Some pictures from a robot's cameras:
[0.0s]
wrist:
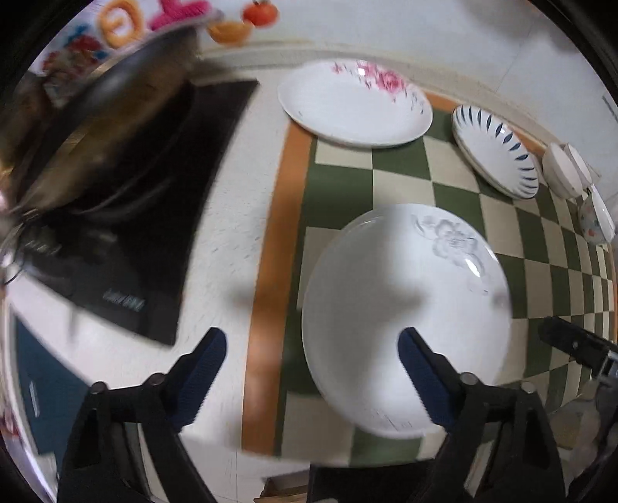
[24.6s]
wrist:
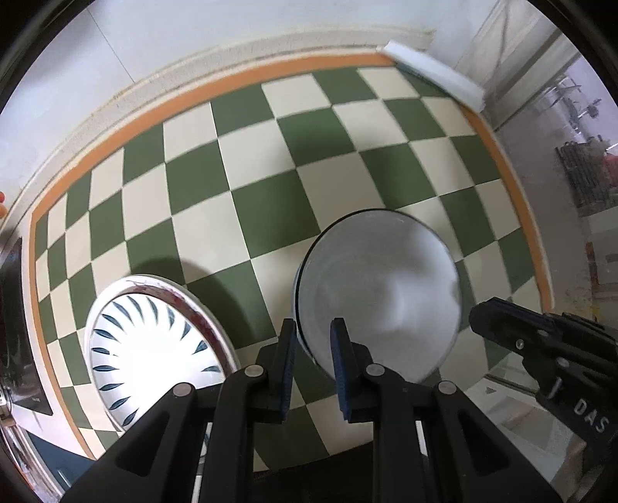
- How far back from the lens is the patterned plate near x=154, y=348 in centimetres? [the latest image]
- 18.7 cm
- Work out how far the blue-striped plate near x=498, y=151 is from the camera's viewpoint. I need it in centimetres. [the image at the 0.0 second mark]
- 28.9 cm
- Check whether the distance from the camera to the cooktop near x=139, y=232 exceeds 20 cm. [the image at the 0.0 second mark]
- Yes
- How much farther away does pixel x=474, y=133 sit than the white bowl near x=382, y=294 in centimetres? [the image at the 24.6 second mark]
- 8.3 cm
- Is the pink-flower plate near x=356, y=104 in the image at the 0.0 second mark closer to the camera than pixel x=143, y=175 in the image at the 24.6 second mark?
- No
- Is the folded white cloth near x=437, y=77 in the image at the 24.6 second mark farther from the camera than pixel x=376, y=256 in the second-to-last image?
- Yes
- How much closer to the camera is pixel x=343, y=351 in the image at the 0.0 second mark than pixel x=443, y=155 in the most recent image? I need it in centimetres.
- 4.9 cm
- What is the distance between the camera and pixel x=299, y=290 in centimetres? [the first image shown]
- 24.2 cm
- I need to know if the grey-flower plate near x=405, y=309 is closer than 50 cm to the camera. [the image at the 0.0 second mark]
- Yes
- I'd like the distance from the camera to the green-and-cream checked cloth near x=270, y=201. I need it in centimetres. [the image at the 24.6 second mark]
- 23.1 cm
